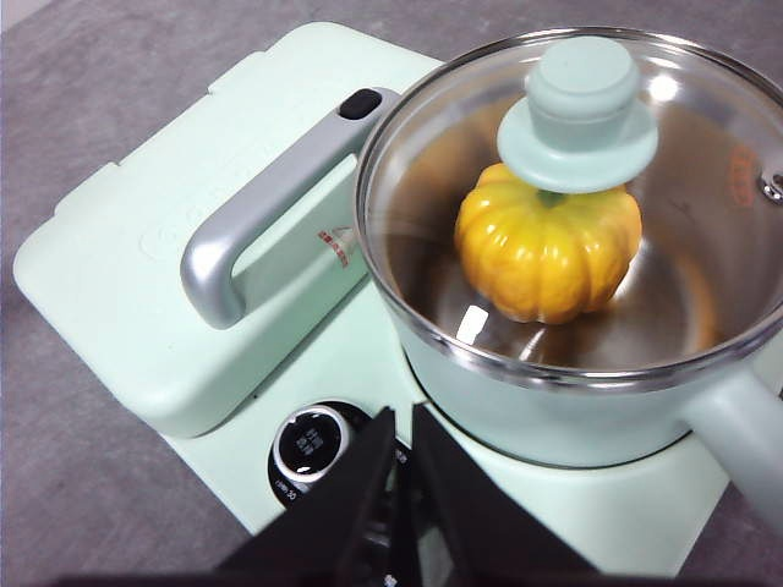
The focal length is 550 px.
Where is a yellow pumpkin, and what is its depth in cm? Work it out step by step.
Location: (547, 256)
Endpoints: (455, 232), (627, 264)
Size in the image = sqrt((627 - 455)**2 + (264 - 232)**2) = 175 px
True size ~ 7.4 cm
Distance from the camera = focal length * true size / size in the image = 550 * 7.4 / 175 = 23.3 cm
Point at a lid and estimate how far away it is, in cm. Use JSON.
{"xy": [694, 305], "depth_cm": 22.2}
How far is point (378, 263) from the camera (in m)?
0.191
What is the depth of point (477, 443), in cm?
23.8
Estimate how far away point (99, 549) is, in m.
0.298
